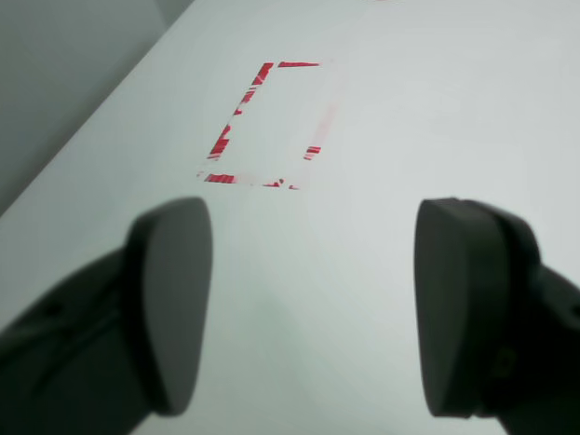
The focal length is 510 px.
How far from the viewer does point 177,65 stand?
51.2 centimetres

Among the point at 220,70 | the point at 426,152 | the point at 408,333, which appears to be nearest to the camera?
the point at 408,333

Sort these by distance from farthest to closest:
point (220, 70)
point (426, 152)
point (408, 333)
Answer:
1. point (220, 70)
2. point (426, 152)
3. point (408, 333)

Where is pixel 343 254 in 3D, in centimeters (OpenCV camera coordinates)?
(3.1, 2.2, 28.6)

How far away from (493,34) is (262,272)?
0.278 m

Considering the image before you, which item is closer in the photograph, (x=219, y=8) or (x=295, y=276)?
(x=295, y=276)

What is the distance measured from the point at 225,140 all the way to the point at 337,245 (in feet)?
0.496

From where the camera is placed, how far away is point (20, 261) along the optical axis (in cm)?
35.7

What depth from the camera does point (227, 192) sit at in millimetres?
352

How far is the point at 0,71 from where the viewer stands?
0.589 metres

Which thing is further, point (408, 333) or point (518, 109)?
point (518, 109)

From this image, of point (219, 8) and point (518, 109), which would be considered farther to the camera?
point (219, 8)

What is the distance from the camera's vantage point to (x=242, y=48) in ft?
1.650

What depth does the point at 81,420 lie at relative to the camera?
0.253 feet

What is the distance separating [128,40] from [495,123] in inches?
23.63

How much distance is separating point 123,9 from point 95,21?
2.43 inches

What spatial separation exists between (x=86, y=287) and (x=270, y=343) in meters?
0.180

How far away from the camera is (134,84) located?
0.509 m

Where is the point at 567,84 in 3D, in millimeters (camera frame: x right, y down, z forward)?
(190, -90, 341)

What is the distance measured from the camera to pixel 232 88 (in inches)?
17.86

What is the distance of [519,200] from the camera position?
0.279 meters

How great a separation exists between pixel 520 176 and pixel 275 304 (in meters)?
0.162

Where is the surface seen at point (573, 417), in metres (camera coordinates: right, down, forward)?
(0.043, 0.030, 0.071)
